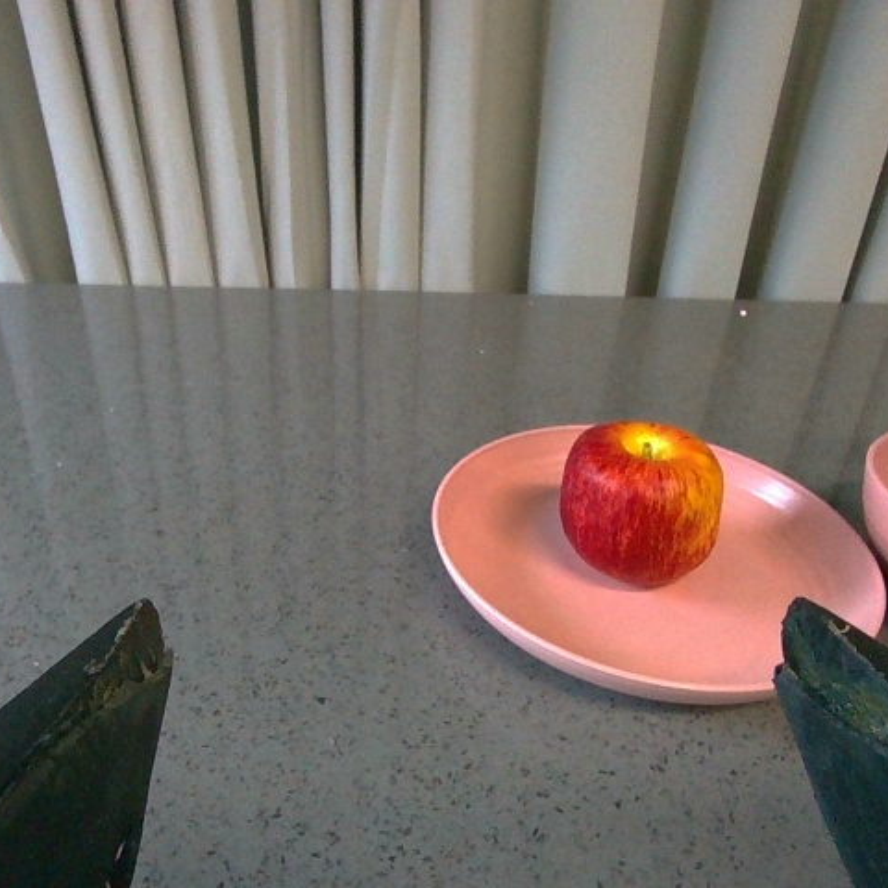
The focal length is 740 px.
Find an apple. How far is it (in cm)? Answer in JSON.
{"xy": [642, 481], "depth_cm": 30.3}
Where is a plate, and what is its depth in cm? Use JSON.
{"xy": [696, 639], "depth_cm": 30.9}
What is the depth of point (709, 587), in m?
0.337
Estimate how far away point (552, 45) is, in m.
0.632
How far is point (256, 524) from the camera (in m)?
0.383
